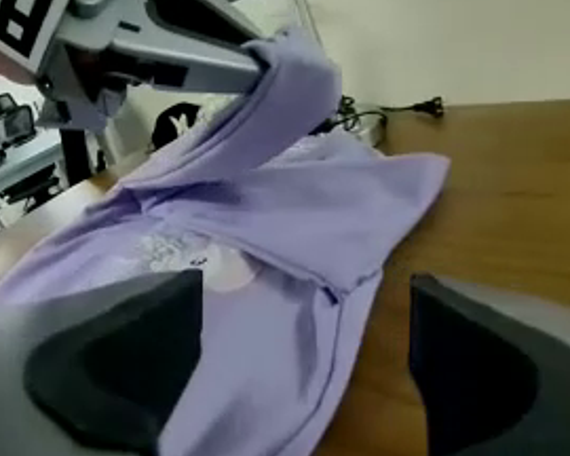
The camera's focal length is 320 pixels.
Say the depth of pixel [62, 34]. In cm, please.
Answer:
12.1 centimeters
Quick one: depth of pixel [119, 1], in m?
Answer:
0.139 meters
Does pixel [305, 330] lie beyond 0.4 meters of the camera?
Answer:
No
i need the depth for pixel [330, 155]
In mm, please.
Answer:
332 millimeters
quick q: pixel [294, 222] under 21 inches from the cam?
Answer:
Yes
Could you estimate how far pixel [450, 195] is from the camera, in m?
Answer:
0.269 meters
